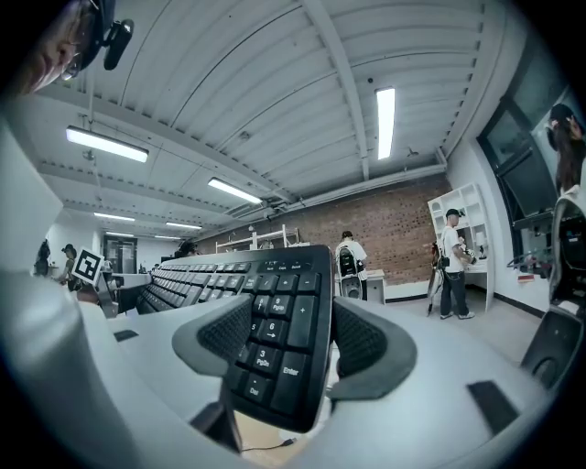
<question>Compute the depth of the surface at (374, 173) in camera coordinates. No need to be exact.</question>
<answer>277 cm</answer>
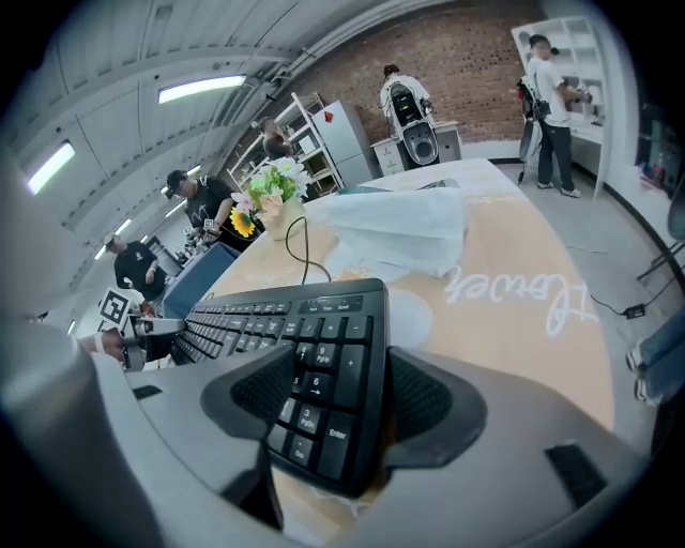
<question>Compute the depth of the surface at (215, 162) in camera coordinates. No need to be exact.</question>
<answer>390 cm</answer>
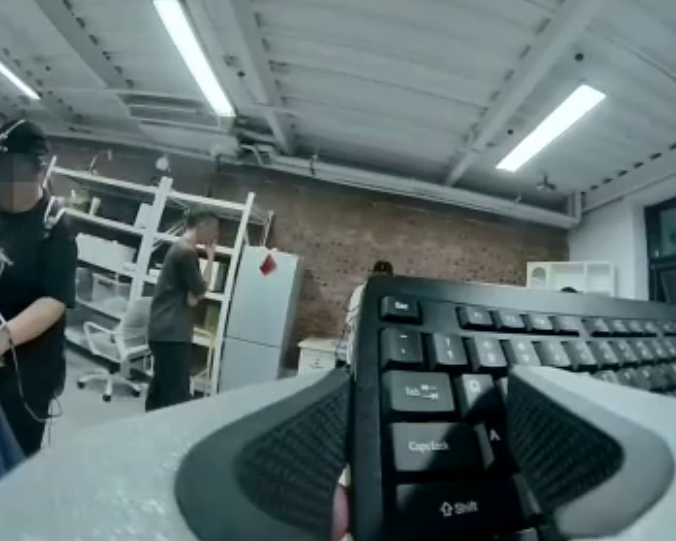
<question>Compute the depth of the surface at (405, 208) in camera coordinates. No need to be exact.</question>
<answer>338 cm</answer>
